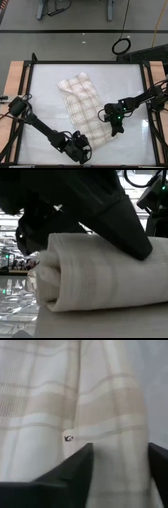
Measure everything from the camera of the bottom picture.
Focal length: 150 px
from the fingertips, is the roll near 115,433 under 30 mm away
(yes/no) Yes
